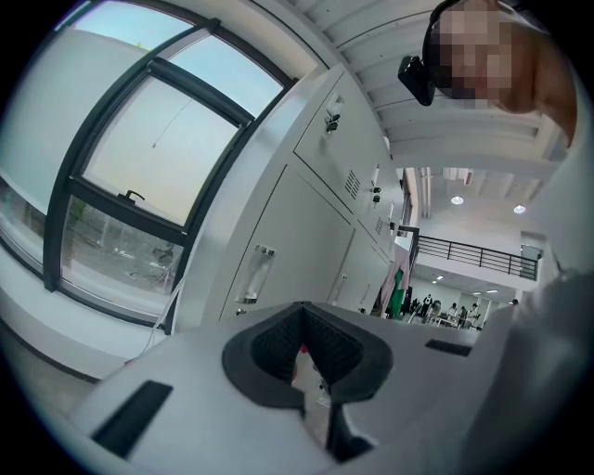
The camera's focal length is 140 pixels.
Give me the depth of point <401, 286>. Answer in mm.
1227 mm.
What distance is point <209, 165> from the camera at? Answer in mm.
704 mm.
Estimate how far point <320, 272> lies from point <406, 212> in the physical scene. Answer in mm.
6524 mm.
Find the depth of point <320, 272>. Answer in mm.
346 mm.
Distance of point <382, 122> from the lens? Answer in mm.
1245 mm.
